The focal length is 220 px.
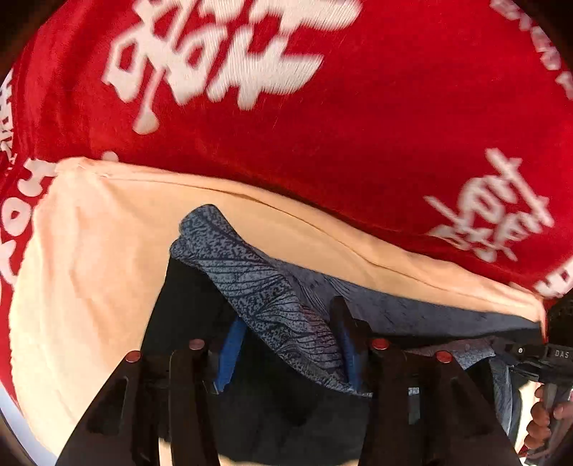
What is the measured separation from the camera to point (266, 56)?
0.333 ft

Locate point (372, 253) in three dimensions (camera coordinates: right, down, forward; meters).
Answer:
(0.097, 0.012, 0.241)

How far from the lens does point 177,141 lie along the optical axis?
17.9cm

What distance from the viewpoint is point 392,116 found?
119 mm

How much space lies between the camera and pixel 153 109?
14.3 centimetres

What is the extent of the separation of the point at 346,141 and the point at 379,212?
88mm

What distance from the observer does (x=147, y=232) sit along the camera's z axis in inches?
7.53

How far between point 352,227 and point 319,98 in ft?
0.51

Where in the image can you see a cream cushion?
(93, 272)

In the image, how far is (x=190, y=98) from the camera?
0.13 metres

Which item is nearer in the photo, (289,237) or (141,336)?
(141,336)

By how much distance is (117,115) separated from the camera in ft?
0.48

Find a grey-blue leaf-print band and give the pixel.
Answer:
[265,287]

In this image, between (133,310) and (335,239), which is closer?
(133,310)

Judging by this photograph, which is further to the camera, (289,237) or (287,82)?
(289,237)

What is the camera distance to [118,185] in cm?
20.8

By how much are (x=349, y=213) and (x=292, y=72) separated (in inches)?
5.99

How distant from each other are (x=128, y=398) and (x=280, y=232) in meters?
0.19

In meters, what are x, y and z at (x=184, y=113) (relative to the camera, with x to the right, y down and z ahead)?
(-0.087, -0.109, 0.148)
